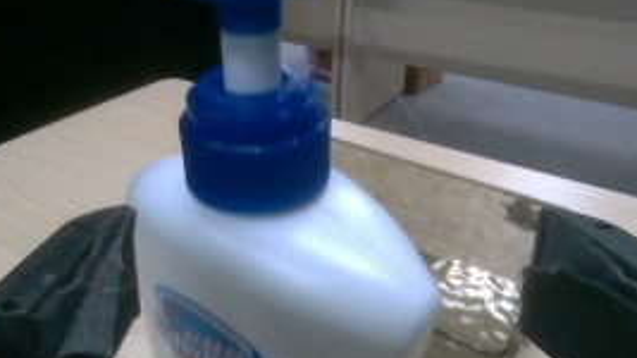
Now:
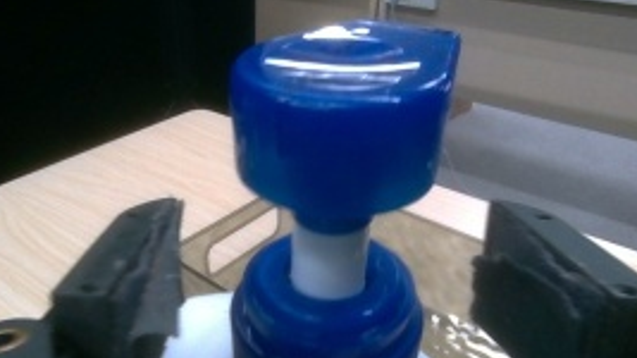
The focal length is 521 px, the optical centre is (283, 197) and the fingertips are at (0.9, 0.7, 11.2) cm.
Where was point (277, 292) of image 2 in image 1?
[213, 91]
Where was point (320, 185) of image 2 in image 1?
out of view
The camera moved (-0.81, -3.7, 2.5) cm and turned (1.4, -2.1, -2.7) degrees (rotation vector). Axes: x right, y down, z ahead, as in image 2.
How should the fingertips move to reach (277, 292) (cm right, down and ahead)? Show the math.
Same point in image 1: (213, 91)
Lens distortion: small
With the camera's turn undone = (213, 91) rotated by (-1.4, 2.1, 2.7) degrees = (237, 102)
Disparity in y = 102 − 292 = -190 px
Pixels from centre = 102 − 197 = -95 px
Depth = (focal length × move down − pixels from centre × move ahead) ÷ disparity = (521 × (-3.7) − (-95) × 2.5) ÷ (-190) = (-1927.7 − (-237.5)) ÷ (-190) = -1690.2 ÷ (-190) = 8.9 cm
Right of the camera = (x − centre x) × depth ÷ focal length = (277 − 283) × 8.9 ÷ 521 = -0.1 cm
Down from the camera = (y − centre y) × depth ÷ focal length = (292 − 197) × 8.9 ÷ 521 = 1.6 cm
From the fingertips = (right, down, depth) − fingertips = (-0.1, 1.6, 8.9) − (0.9, 0.7, 11.2) = (-1.0, 0.9, -2.3) cm
Between the fingers? maybe
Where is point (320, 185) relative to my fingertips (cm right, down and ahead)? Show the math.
Same point in image 1: out of view, so can't triangulate
Depth ≈ 7.4 cm
Right of the camera = (x − centre x) × depth ÷ focal length = (320 − 283) × 7.4 ÷ 521 = 0.5 cm
Down from the camera = (y − centre y) × depth ÷ focal length = (185 − 197) × 7.4 ÷ 521 = -0.2 cm
From the fingertips = (right, down, depth) − fingertips = (0.5, -0.2, 7.4) − (0.9, 0.7, 11.2) = (-0.4, -0.9, -3.8) cm
Between the fingers? no
